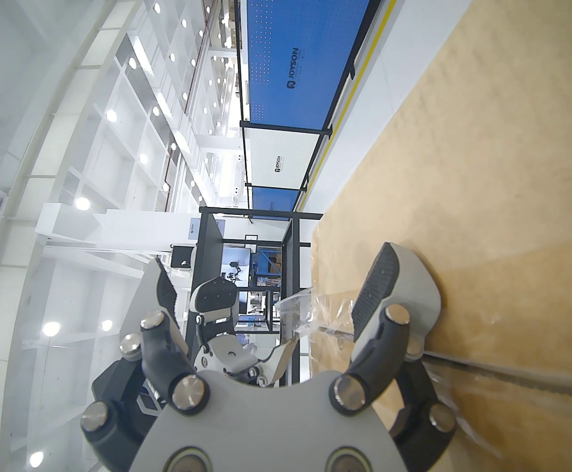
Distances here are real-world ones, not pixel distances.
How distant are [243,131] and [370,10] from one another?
5.129 feet

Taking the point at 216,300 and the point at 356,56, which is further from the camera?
the point at 356,56

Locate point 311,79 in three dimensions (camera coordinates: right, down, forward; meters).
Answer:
(0.275, -1.546, 2.049)

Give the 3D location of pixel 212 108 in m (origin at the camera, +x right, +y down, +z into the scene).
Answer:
(-2.015, -3.641, 5.973)

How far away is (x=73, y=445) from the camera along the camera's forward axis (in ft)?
10.648

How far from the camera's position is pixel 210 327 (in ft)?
0.846

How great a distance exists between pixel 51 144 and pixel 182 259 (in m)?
2.809

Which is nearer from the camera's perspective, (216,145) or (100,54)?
(100,54)

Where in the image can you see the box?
(469, 179)

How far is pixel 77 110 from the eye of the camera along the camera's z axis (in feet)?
10.866

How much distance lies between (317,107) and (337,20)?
0.775 m

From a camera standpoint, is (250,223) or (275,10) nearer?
(275,10)

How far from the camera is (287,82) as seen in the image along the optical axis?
2.051m

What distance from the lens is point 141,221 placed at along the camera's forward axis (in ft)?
11.841

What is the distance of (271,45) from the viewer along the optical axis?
5.786 feet

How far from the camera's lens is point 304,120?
8.058 ft

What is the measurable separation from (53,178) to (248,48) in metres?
3.560

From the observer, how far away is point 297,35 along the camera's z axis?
1.714 m
